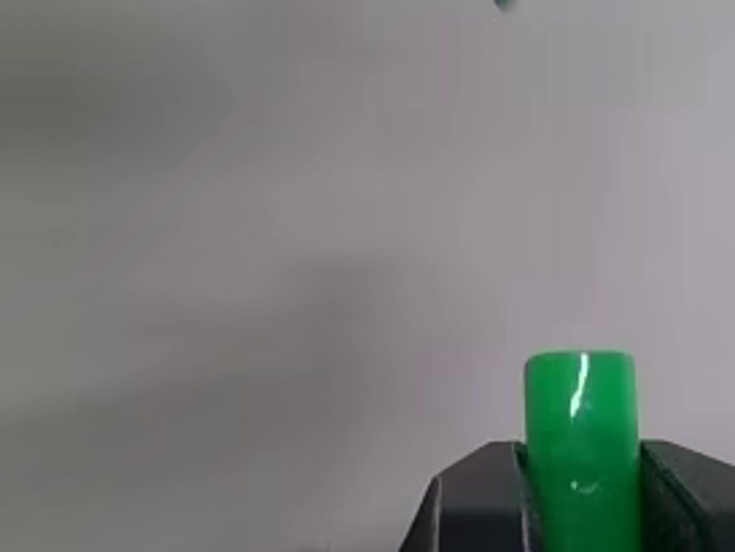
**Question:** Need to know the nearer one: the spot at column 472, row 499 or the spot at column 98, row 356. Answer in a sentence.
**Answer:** When the spot at column 472, row 499 and the spot at column 98, row 356 are compared by distance to the camera, the closer is the spot at column 472, row 499.

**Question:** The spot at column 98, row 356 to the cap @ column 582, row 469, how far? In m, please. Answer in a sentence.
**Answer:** Going straight from the spot at column 98, row 356 to the cap @ column 582, row 469 covers 0.086 metres.

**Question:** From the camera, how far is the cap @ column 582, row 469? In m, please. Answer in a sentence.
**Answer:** The depth at the cap @ column 582, row 469 is 0.091 metres.

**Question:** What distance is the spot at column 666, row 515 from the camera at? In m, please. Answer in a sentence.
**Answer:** The camera is separated from the spot at column 666, row 515 by 0.080 metres.

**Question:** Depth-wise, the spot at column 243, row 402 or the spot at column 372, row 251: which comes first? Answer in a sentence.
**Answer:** For the spot at column 243, row 402 versus the spot at column 372, row 251, closer to the camera is the spot at column 243, row 402.

